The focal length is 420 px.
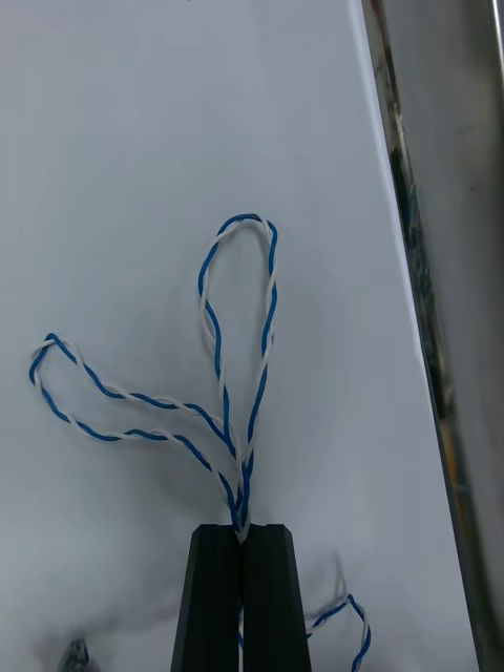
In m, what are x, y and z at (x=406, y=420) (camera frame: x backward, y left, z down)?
(-0.114, -0.045, 0.023)

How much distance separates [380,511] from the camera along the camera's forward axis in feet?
0.39

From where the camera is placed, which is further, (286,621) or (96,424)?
(96,424)

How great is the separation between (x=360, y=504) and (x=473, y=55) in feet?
0.36

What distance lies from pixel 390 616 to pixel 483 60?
144mm

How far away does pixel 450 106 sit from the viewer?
0.276 feet

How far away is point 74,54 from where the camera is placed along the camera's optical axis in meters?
0.10

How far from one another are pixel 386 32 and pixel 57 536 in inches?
6.02

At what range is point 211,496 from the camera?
115mm

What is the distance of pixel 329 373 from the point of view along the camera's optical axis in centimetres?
11.0

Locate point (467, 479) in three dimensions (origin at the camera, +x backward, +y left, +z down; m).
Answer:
(-0.115, -0.063, 0.040)

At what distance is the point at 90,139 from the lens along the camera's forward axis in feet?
0.32

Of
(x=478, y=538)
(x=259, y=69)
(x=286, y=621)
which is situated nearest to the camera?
(x=286, y=621)

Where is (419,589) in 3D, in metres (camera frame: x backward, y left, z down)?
(-0.123, -0.053, 0.076)

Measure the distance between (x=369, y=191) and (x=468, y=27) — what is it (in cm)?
3.6

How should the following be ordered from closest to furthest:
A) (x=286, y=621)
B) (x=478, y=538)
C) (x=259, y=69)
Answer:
1. (x=286, y=621)
2. (x=259, y=69)
3. (x=478, y=538)

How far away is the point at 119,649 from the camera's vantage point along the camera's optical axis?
12.2 cm

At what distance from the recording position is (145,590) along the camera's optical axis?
0.391 feet

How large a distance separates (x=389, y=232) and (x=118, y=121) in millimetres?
72

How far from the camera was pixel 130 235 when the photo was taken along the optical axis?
0.336 feet

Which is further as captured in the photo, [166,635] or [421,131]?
[166,635]

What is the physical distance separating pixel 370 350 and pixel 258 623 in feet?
0.22
